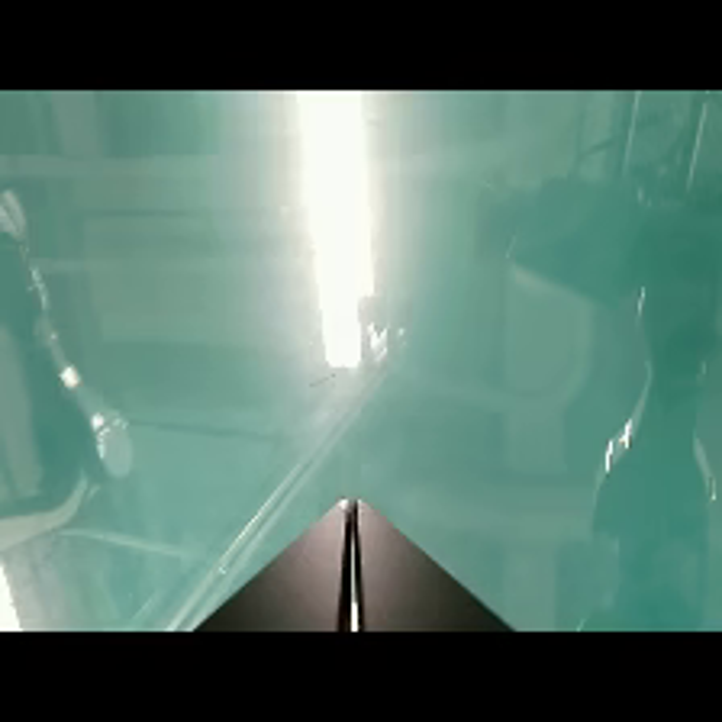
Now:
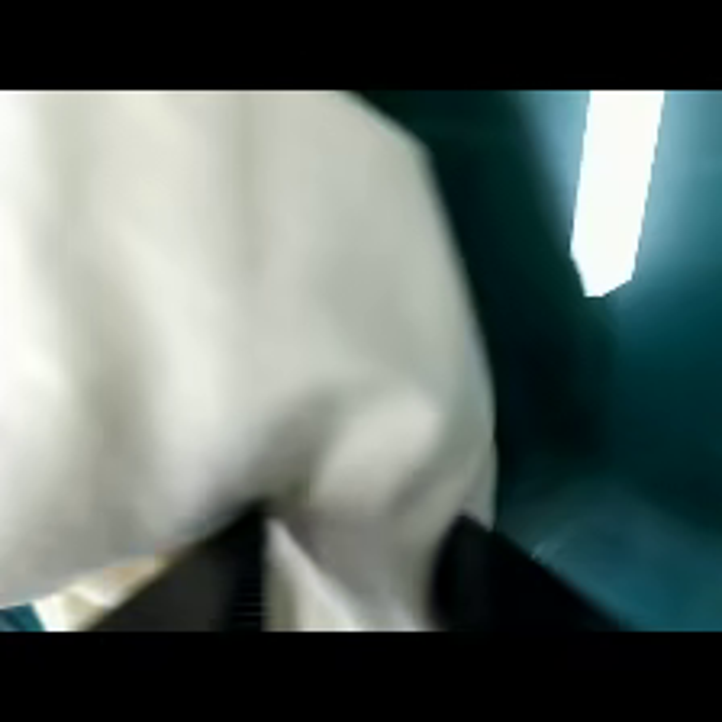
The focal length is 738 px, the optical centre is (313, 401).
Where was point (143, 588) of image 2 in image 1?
on the gripper
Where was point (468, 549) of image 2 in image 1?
on the gripper
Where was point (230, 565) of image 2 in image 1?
on the gripper
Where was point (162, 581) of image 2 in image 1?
on the gripper
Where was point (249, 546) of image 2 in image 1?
on the gripper
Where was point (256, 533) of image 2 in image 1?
on the gripper
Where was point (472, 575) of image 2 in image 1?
on the gripper
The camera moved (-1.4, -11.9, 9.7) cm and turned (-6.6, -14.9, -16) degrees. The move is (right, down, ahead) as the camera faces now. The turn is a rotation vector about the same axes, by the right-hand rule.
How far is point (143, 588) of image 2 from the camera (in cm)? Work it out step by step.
Same point in image 1: it moves with the camera, so can't triangulate
Depth ≈ 11.8 cm
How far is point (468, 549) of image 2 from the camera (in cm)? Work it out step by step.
Same point in image 1: it moves with the camera, so can't triangulate
Depth ≈ 13.6 cm
